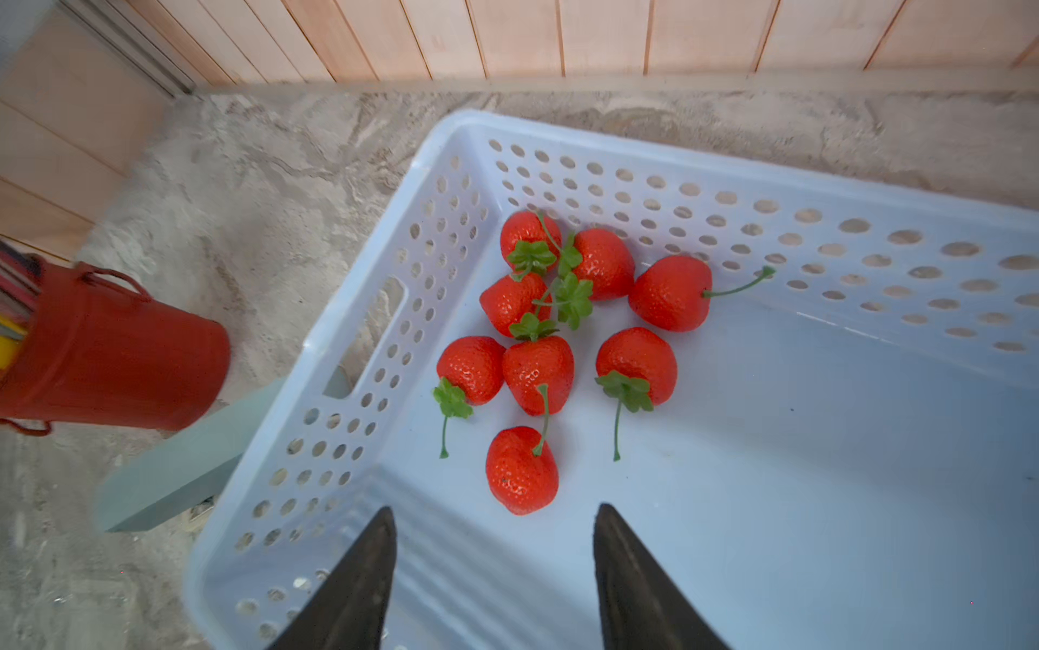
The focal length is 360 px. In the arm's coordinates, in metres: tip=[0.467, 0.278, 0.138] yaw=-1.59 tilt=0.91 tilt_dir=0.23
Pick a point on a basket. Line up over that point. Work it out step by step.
Basket: at (824, 488)
Spot straight below the gripper: (566, 509)
Offset right in the image ≈ 0.120 m
Offset up in the image ≈ 0.010 m
Image right, in the arm's axes = (cos(yaw), sin(yaw)) = (cos(-1.59), sin(-1.59)) = (-0.019, -1.000)
Image up, in the arm's axes = (-sin(yaw), cos(yaw)) = (1.000, -0.019)
Move = offset right × image right + offset up × image up = 0.120 × (-0.019, -1.000) + 0.010 × (1.000, -0.019) = (0.008, -0.120) m
Goal = tip + move = (0.467, 0.278) + (0.008, -0.120) = (0.475, 0.158) m
Length of the move = √(0.008² + (-0.120)²) = 0.120 m
Lined up to begin with (within 0.02 m)? 0.120 ≥ 0.02, so no
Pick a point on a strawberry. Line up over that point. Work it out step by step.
Strawberry: at (471, 359)
Spot straight below the gripper: (566, 509)
Offset right in the image ≈ -0.043 m
Offset up in the image ≈ 0.071 m
Image right, in the arm's axes = (cos(yaw), sin(yaw)) = (cos(-1.59), sin(-1.59)) = (-0.019, -1.000)
Image up, in the arm's axes = (-sin(yaw), cos(yaw)) = (1.000, -0.019)
Move = offset right × image right + offset up × image up = -0.043 × (-0.019, -1.000) + 0.071 × (1.000, -0.019) = (0.072, 0.042) m
Goal = tip + move = (0.467, 0.278) + (0.072, 0.042) = (0.539, 0.320) m
Length of the move = √(0.072² + 0.042²) = 0.083 m
Lined up to begin with (within 0.02 m)? 0.083 ≥ 0.02, so no
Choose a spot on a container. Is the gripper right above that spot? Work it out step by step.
Container: at (120, 359)
Spot straight below the gripper: (566, 509)
Offset right in the image ≈ -0.271 m
Offset up in the image ≈ 0.080 m
Image right, in the arm's axes = (cos(yaw), sin(yaw)) = (cos(-1.59), sin(-1.59)) = (-0.019, -1.000)
Image up, in the arm's axes = (-sin(yaw), cos(yaw)) = (1.000, -0.019)
Move = offset right × image right + offset up × image up = -0.271 × (-0.019, -1.000) + 0.080 × (1.000, -0.019) = (0.085, 0.269) m
Goal = tip + move = (0.467, 0.278) + (0.085, 0.269) = (0.552, 0.547) m
Length of the move = √(0.085² + 0.269²) = 0.282 m
Lined up (within 0.02 m)? 0.282 ≥ 0.02, so no
